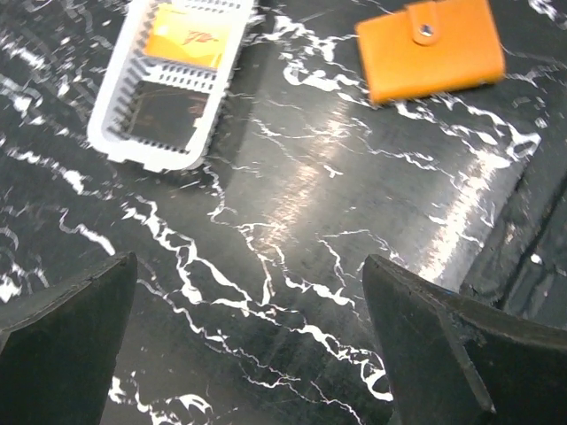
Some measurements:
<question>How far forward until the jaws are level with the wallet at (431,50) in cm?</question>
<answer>Around 22.4 centimetres</answer>
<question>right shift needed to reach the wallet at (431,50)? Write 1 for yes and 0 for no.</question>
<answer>1</answer>
